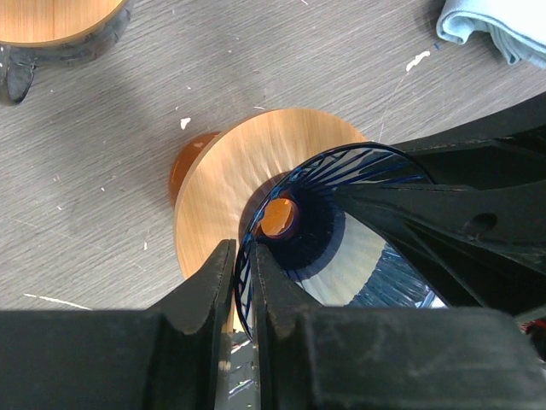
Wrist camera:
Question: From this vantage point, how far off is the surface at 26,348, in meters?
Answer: Around 0.030 m

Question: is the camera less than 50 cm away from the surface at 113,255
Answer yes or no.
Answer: Yes

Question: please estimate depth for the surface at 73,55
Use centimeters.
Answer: Around 25.1 cm

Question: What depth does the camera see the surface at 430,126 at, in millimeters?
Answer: Around 393 mm

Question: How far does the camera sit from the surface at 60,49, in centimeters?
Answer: Around 24.7 cm

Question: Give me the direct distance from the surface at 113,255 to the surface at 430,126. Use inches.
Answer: Around 13.1 in

